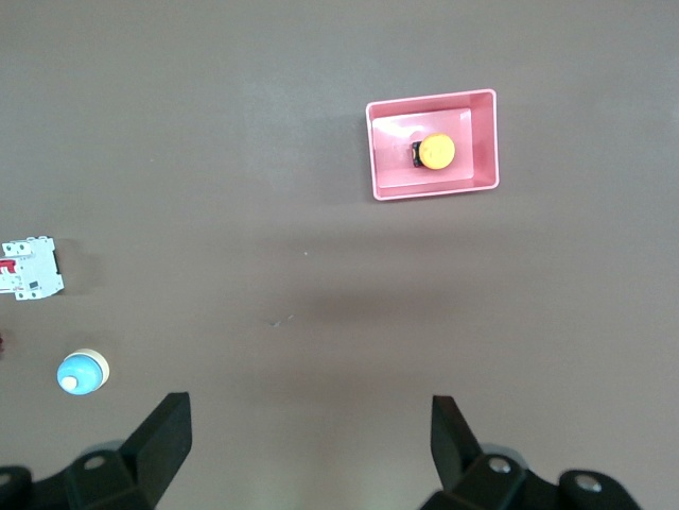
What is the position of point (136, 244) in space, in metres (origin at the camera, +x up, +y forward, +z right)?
(0.016, 0.566, -0.285)

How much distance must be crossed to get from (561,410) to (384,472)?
28.2 centimetres

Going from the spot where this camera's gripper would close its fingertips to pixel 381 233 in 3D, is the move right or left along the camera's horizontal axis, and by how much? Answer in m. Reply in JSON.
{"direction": "right", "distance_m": 0.064}

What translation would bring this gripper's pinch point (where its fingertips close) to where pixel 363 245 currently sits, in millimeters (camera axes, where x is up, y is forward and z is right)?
(74, 396, 40)

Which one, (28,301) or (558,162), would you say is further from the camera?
(28,301)

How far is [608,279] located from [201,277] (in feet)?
1.855

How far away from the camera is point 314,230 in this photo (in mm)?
557

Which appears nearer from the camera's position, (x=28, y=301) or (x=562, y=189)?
(x=562, y=189)

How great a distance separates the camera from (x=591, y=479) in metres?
0.096

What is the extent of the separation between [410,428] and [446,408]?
0.528 meters

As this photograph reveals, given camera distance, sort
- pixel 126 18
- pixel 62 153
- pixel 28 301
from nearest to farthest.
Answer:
1. pixel 126 18
2. pixel 62 153
3. pixel 28 301

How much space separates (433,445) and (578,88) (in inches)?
20.95

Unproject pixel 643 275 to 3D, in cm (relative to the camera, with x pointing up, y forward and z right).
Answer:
(-2.6, 56.0, 41.5)

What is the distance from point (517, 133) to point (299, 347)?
413 mm

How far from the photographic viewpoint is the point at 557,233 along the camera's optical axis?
55.1 centimetres

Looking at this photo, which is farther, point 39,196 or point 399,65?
point 39,196

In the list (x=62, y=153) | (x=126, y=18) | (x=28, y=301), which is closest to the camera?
(x=126, y=18)

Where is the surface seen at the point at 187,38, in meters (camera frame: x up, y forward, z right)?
(0.272, 0.510, -0.194)

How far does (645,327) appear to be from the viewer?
22.63 inches

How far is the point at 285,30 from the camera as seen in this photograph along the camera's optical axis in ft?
1.659

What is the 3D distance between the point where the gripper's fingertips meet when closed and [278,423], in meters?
0.501

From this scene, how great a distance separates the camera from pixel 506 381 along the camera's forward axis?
59.6 cm

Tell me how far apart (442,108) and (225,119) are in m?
0.277

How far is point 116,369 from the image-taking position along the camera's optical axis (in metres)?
0.607

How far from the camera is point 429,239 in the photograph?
0.556 metres

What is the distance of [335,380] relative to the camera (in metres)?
0.602

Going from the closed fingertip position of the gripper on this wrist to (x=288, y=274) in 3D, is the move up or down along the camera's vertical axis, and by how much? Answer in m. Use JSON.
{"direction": "up", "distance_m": 0.035}
